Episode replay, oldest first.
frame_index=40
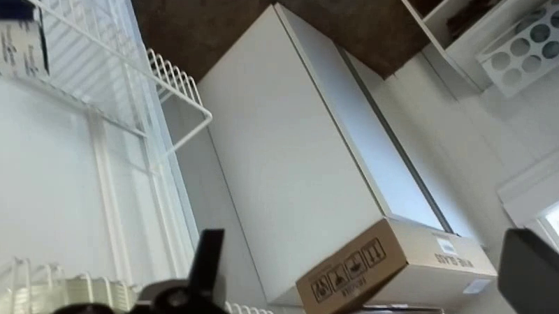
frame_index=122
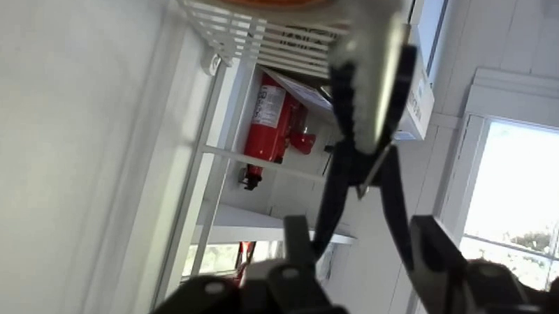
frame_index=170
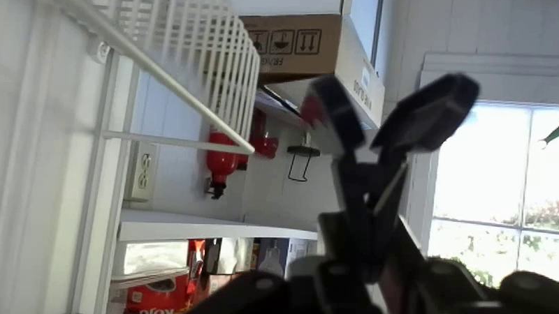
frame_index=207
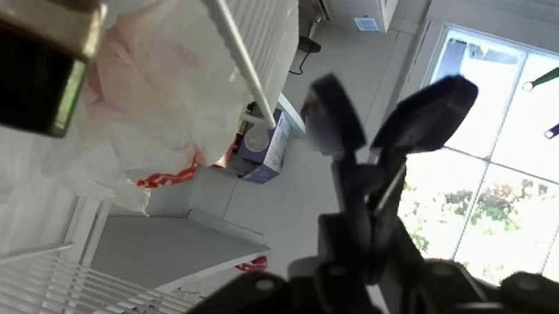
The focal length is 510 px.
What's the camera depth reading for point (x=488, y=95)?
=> 147.6 centimeters
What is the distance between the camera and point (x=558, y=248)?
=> 141.7 centimeters
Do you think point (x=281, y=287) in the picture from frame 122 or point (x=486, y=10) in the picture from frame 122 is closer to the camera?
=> Point (x=281, y=287) in the picture from frame 122
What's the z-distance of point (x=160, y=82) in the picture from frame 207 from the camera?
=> 23.5 centimeters
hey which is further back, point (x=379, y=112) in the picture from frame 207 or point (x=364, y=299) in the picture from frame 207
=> Point (x=379, y=112) in the picture from frame 207
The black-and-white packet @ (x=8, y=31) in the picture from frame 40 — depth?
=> 49.1 centimeters
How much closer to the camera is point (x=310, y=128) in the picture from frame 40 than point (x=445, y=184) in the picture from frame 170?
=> 22.7 centimeters
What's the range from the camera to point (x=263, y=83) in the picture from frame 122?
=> 124.0 centimeters
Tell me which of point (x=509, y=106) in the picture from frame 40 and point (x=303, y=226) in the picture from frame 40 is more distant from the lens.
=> Point (x=509, y=106) in the picture from frame 40
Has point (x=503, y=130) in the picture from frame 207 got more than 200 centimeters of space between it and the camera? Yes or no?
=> No
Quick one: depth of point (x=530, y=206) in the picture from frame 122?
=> 137.1 centimeters
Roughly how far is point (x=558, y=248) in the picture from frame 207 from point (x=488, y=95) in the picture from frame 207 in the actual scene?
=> 46.8 centimeters
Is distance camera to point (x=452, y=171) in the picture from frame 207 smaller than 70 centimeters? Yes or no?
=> No
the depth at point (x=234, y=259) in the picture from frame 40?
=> 119.2 centimeters
